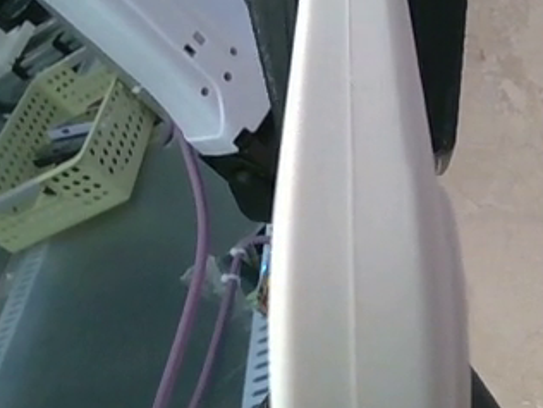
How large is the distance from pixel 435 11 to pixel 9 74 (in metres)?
1.383

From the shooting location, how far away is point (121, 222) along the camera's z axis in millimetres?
797

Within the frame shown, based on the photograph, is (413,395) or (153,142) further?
(153,142)

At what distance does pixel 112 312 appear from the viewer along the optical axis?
70.1 cm

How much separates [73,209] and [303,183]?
0.786m

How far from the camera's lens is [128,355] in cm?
64.3

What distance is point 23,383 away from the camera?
0.724 meters

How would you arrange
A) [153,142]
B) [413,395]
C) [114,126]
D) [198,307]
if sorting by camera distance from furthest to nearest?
[153,142] → [114,126] → [198,307] → [413,395]

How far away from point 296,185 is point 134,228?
72.4cm

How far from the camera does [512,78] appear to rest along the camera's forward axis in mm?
542

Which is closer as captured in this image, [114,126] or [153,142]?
[114,126]

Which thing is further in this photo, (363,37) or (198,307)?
(198,307)

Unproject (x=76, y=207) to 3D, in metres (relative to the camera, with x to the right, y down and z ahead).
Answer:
(-0.219, 0.002, 0.811)

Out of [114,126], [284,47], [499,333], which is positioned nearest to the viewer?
[284,47]

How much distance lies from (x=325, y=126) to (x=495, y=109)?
0.507 m

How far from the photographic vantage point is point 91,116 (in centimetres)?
101.2

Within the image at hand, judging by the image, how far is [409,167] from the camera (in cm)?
6.1

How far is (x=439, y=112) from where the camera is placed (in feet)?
0.299

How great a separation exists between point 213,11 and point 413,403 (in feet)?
2.536

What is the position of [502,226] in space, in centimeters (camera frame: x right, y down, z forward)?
(16.3, 1.6, 46.2)

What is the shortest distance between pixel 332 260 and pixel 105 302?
68.9 centimetres

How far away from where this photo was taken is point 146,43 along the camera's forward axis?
16.11 inches

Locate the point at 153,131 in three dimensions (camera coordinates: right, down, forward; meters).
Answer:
(-0.146, -0.092, 0.879)
